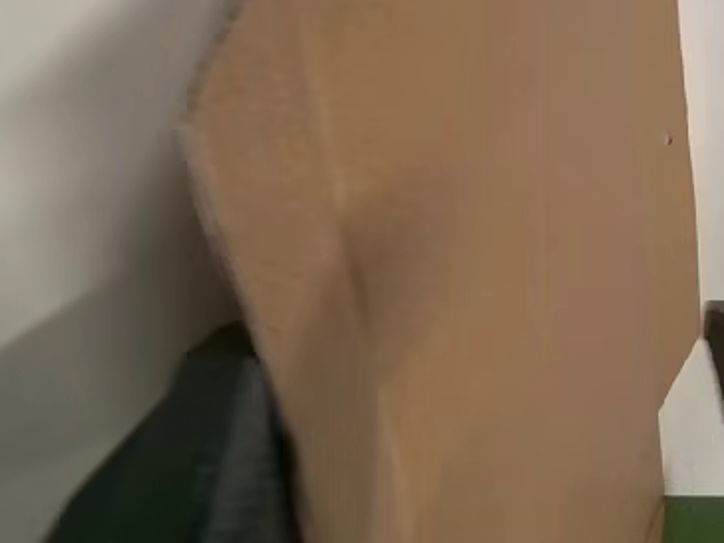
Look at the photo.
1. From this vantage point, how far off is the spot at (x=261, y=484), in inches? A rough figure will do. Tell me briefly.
3 inches or so.
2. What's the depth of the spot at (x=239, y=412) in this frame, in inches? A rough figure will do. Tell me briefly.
The camera is 3 inches from the spot at (x=239, y=412).
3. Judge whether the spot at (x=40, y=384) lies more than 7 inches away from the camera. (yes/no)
no
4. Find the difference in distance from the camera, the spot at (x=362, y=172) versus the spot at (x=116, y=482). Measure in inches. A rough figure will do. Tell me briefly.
It's 2 inches deeper.
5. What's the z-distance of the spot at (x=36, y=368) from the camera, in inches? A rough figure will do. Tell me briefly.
Maybe 3 inches.
